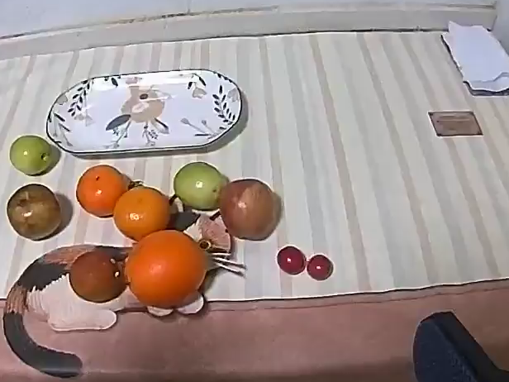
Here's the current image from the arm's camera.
### From the camera's view, does putting your hand on the right side of the brown fruit at (248, 206) and pushing move the brown fruit at (248, 206) toward the large orange at (165, 265)?
yes

### If the brown fruit at (248, 206) were laid flat and centered on top of the plate at (165, 109), would it overhang the edges?
no

### In a mirror-image copy of the picture, is the large orange at (165, 265) farther left than the brown fruit at (248, 206)?
no

### If the plate at (165, 109) and the brown fruit at (248, 206) were each laid flat in a case, which would need the shorter case, the brown fruit at (248, 206) or the plate at (165, 109)?
the brown fruit

